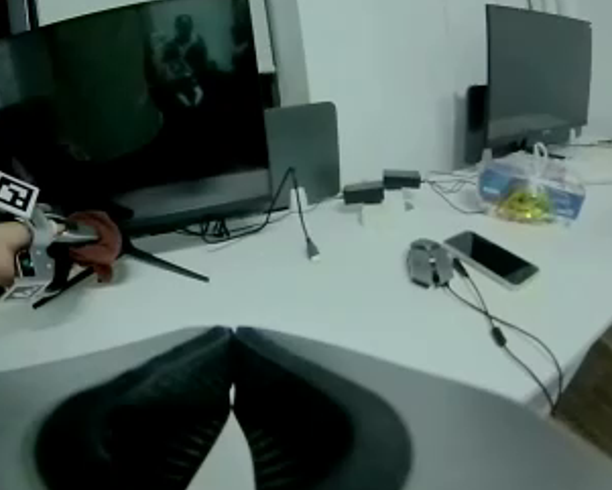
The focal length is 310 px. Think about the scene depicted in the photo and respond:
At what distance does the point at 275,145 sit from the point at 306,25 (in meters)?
0.33

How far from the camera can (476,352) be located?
36.9cm

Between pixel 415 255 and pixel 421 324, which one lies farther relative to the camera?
pixel 415 255

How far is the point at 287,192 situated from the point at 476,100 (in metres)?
0.62

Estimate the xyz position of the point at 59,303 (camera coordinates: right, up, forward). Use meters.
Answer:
(-0.429, -0.129, 0.449)

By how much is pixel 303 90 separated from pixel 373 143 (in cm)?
25.8

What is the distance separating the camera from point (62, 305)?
0.44 metres

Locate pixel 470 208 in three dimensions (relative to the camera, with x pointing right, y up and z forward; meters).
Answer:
(0.384, 0.072, 0.701)

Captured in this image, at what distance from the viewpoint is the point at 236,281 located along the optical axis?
20.66 inches

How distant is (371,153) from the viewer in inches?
34.62

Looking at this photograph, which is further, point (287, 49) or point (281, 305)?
point (287, 49)

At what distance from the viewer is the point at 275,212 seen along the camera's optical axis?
75.3 cm

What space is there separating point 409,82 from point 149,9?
2.516ft

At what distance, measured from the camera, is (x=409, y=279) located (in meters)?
0.50

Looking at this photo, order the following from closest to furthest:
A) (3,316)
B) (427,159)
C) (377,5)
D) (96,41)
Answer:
(96,41) < (3,316) < (377,5) < (427,159)

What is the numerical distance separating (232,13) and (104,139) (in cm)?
29.1

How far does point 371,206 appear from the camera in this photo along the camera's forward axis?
2.296 ft

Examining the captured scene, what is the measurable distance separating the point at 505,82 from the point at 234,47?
73.6cm

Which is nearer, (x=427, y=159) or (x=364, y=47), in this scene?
(x=364, y=47)

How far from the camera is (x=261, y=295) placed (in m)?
0.49

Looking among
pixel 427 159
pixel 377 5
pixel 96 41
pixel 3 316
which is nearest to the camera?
pixel 96 41

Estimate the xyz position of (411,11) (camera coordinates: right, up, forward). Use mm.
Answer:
(353, 666, 752)

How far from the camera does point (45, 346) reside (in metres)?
0.36
